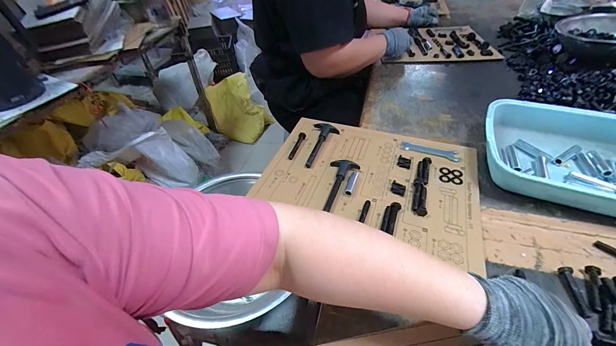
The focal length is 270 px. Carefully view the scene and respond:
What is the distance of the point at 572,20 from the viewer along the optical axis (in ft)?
2.578

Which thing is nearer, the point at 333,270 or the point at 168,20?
the point at 333,270

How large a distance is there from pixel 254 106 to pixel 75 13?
1.093m

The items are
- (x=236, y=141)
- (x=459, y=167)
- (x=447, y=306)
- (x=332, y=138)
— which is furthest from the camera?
(x=236, y=141)

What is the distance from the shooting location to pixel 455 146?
57.2 centimetres

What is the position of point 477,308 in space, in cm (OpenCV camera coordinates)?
(13.9, 11.1, 22.4)

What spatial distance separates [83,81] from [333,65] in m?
0.956

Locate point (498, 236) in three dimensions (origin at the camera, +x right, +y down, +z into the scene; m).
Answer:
(0.292, 0.097, 0.420)

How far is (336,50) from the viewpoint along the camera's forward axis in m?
0.704

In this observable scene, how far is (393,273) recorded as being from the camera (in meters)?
0.229

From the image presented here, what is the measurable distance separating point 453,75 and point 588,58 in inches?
12.76

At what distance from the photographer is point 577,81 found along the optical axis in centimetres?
66.9

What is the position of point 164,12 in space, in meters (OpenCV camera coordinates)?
(-0.745, -0.830, 1.418)

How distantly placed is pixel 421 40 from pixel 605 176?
2.354 feet

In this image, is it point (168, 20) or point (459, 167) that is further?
point (168, 20)

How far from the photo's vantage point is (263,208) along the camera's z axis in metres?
0.237

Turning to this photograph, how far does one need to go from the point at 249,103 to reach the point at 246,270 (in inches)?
77.67

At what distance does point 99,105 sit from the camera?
1.605 m

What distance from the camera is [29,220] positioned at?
0.132 meters

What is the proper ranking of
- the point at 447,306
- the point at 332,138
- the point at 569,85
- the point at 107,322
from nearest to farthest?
the point at 107,322 < the point at 447,306 < the point at 332,138 < the point at 569,85

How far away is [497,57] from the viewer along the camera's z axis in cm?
89.9

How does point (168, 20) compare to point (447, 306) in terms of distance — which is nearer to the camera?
point (447, 306)

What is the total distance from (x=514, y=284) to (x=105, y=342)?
12.88 inches
